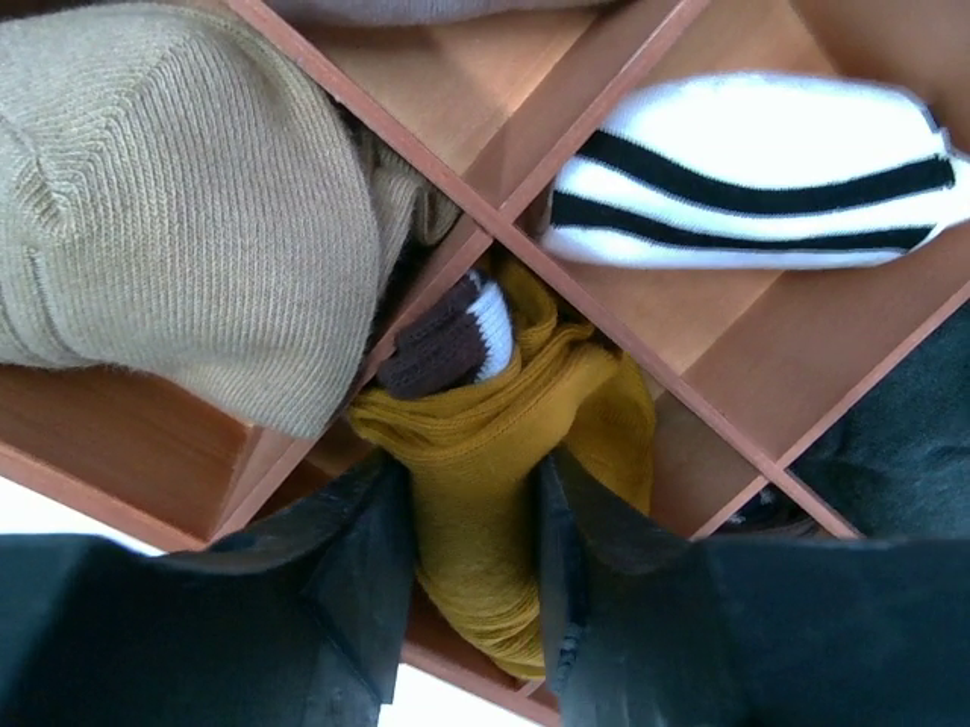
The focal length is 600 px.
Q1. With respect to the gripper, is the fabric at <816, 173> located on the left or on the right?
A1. Right, judging by the image.

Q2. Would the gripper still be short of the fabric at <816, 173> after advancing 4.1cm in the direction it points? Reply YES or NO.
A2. NO.

